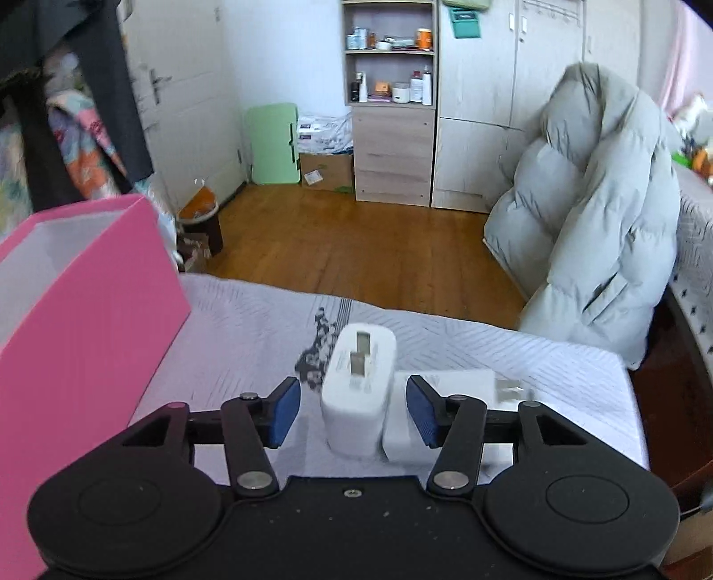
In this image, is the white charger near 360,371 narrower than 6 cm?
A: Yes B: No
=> A
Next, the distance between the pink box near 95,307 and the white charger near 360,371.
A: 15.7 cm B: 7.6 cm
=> A
